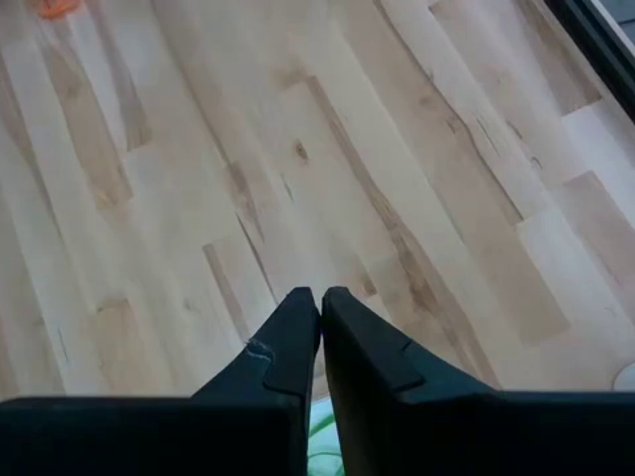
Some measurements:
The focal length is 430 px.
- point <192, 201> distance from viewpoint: 42 cm.
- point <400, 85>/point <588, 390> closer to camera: Point <588, 390>.
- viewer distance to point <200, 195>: 42 cm.
